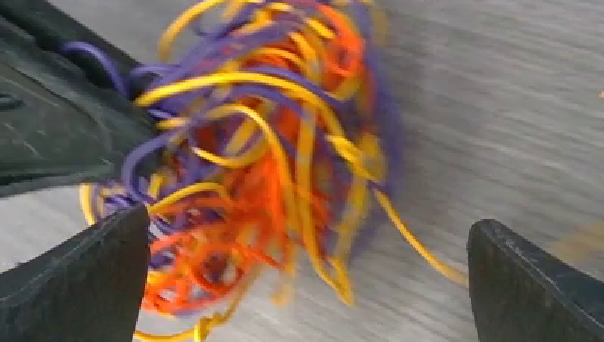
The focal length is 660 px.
the point at (557, 291) or the point at (20, 115) nearer to camera
the point at (557, 291)

I need to know which is nearer the camera, the point at (509, 247) or the point at (512, 177).
the point at (509, 247)

distance from camera to the point at (305, 271)?
approx. 21.1cm

